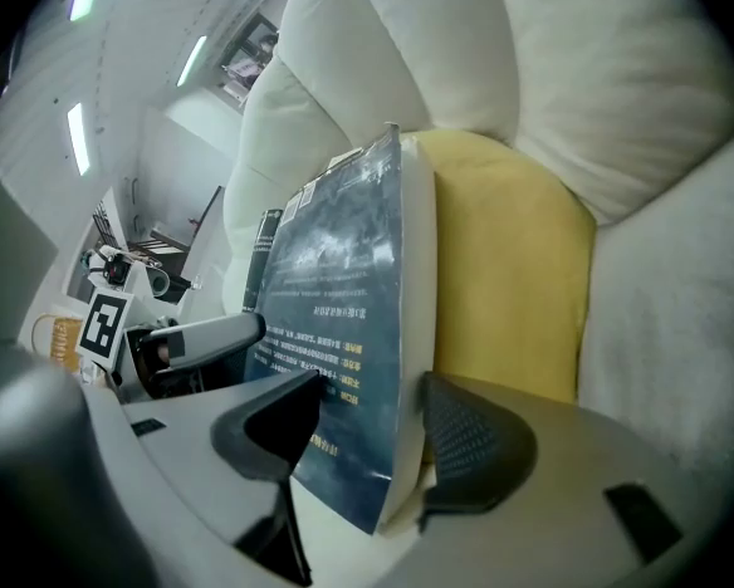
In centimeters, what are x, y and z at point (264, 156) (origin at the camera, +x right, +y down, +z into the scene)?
(-18.6, -24.4, 27.0)

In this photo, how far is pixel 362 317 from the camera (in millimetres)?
100

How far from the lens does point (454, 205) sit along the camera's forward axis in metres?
0.11

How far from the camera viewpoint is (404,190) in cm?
10.8

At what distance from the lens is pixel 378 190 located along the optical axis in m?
0.10

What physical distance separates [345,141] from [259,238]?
0.664ft

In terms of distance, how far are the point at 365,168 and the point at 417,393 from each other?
13.7 cm

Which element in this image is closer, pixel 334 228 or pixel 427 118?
pixel 334 228

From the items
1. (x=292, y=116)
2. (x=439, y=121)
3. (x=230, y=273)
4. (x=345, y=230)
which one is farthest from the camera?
(x=230, y=273)

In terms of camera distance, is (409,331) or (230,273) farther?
(230,273)

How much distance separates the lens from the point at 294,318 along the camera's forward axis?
12.5cm

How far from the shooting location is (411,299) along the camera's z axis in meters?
0.10

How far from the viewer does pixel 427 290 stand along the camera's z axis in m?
0.10

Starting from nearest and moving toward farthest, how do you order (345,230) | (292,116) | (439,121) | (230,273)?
(345,230) → (439,121) → (292,116) → (230,273)

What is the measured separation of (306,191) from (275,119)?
0.26 meters

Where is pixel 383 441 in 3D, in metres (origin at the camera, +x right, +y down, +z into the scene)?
(0.008, 0.071, 0.079)

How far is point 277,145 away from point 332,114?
113mm

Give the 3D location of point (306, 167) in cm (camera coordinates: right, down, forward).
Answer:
(-10.7, -21.7, 28.3)

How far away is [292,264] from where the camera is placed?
0.14m

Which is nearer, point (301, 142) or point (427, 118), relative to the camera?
point (427, 118)

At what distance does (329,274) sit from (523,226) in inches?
4.79

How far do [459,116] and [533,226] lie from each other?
0.14 metres

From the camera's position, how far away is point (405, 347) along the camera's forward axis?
4.02 inches
